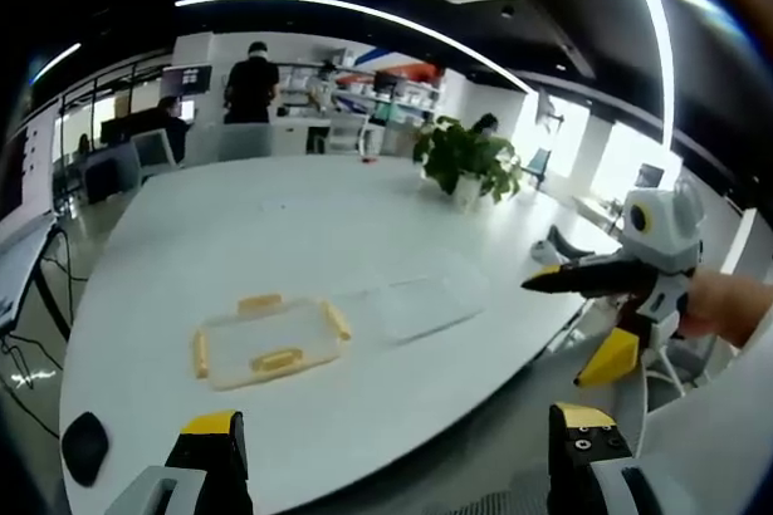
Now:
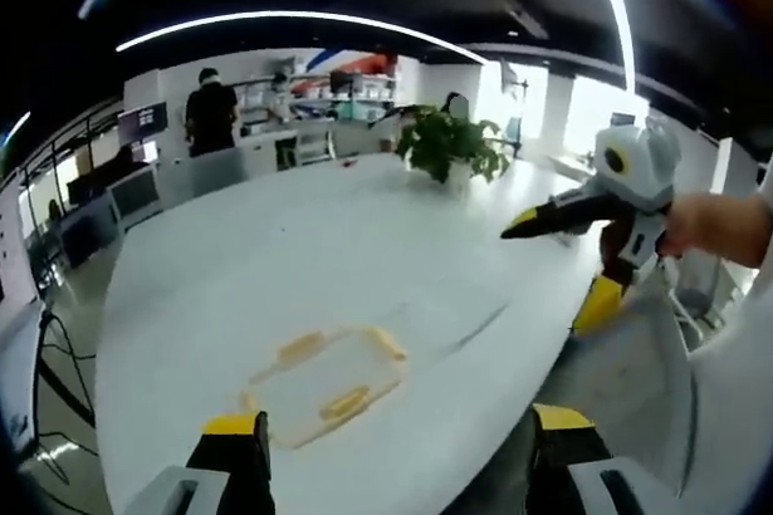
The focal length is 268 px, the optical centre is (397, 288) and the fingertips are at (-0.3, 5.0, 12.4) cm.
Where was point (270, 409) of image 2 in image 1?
[213, 350]
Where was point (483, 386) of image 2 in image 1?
[420, 383]
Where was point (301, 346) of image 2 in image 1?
[257, 302]
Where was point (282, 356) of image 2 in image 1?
[239, 308]
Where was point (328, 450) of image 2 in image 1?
[252, 400]
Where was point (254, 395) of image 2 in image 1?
[206, 335]
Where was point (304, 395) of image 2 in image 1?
[247, 346]
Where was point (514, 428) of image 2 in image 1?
[440, 434]
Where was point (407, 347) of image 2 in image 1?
[354, 328]
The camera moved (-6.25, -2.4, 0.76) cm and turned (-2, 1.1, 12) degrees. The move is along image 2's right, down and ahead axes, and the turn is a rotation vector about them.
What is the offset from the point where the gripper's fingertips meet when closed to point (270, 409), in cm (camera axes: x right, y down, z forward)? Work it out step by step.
Same point in image 1: (213, 350)
Lens distortion: too large to triangulate
Depth by eye ~ 25.5 cm
Right of the camera ~ -14.3 cm
Down from the camera ~ 13.7 cm
From the fingertips = (right, down, depth) - fingertips = (-14.3, 13.7, 25.5) - (-0.3, 5.0, 12.4) = (-14.0, 8.7, 13.1) cm
Between the fingers? no
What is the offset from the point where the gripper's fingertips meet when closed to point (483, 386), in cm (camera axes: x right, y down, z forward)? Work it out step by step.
Same point in image 1: (420, 383)
Lens distortion: too large to triangulate
Depth by eye ~ 30.2 cm
Right of the camera ~ 10.5 cm
Down from the camera ~ 12.1 cm
From the fingertips = (right, down, depth) - fingertips = (10.5, 12.1, 30.2) - (-0.3, 5.0, 12.4) = (10.8, 7.1, 17.8) cm
Between the fingers? no
